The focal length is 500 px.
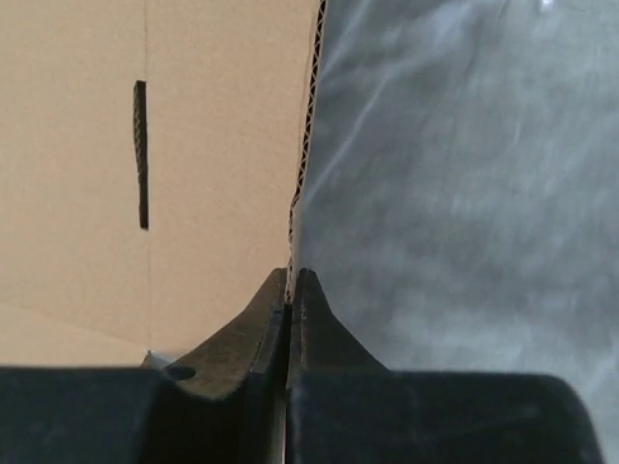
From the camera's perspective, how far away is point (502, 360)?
0.618ft

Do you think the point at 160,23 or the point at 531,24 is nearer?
the point at 531,24

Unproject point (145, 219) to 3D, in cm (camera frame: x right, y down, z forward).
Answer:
(-6.8, -0.5, 20.9)

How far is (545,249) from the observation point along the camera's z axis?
173mm

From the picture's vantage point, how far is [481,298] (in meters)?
0.183

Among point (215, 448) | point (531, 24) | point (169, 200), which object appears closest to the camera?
point (215, 448)

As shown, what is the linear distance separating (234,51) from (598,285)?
0.496ft

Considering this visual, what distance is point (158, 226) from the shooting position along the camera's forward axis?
0.682 feet

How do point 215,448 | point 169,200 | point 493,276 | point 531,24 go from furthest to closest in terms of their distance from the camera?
point 169,200 → point 493,276 → point 531,24 → point 215,448

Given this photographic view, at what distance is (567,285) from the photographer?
6.86 inches

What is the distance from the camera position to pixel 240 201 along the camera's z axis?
0.636 feet

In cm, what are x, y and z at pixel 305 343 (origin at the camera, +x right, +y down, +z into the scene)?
(-0.1, 2.0, 8.9)

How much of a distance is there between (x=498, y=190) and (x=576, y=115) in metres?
0.034

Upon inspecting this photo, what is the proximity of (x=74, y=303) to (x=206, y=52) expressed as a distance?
0.440 feet

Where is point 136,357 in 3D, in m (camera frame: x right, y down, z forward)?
(-0.080, 0.058, 0.233)

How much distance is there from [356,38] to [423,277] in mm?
89

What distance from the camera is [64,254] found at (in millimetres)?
227

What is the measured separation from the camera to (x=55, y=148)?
0.210 meters

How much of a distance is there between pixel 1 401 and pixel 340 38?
160 millimetres

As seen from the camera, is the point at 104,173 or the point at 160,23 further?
the point at 104,173

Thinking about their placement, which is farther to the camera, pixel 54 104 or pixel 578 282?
pixel 54 104

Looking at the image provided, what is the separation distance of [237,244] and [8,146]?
0.368 feet

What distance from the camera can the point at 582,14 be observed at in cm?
15.0
